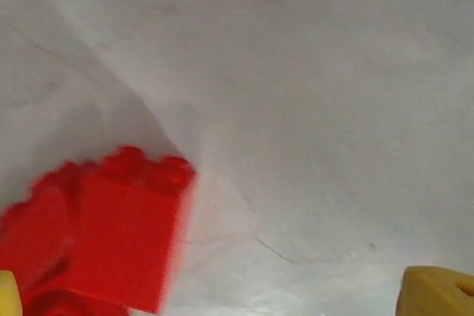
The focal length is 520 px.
[request] Would someone who claims the red lego near [132, 202] lies left of the image centre be mistaken?
[1] yes [2] no
[reply] [2]
[request] To move the red lego near [132, 202] to the centre of the picture, should it be slid left or right?
[1] right [2] left
[reply] [1]
